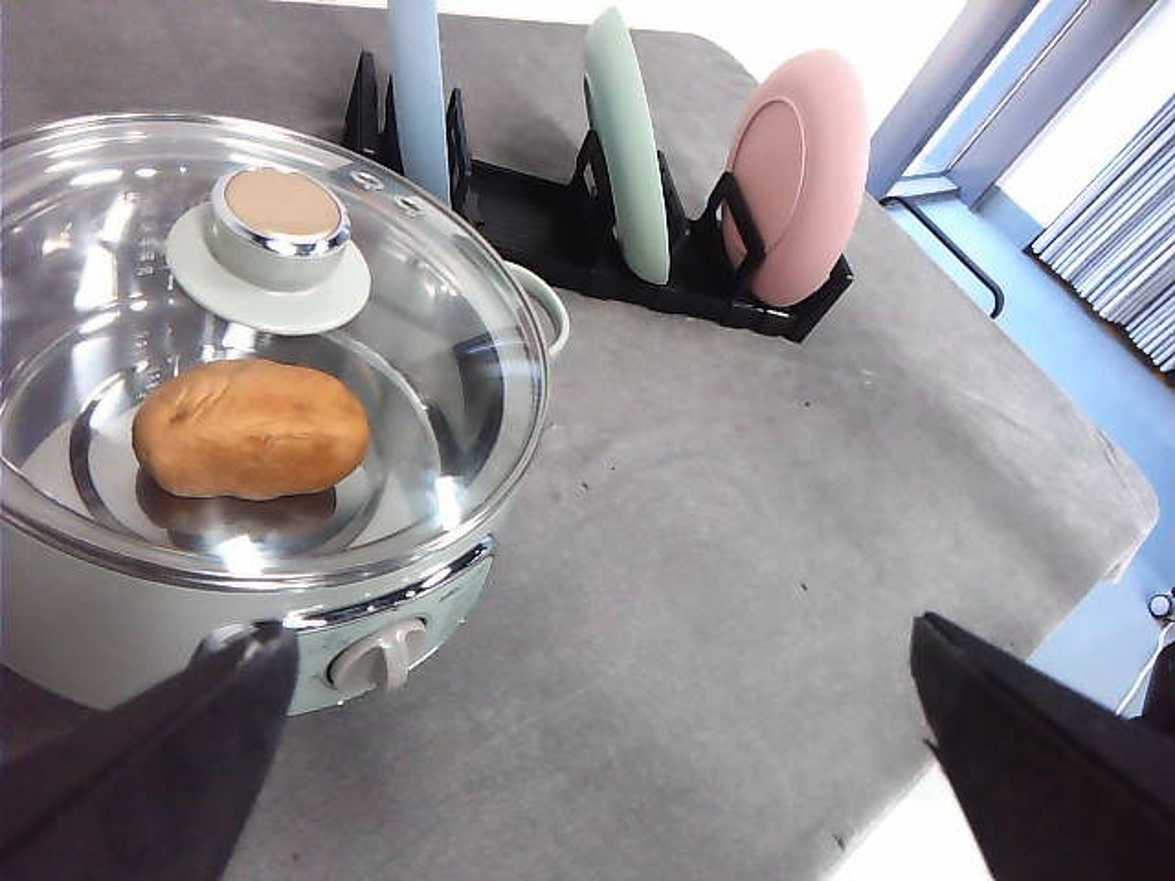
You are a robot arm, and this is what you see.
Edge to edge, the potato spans 6.0 cm.
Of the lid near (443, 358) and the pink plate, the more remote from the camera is the pink plate.
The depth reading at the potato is 35.1 cm.
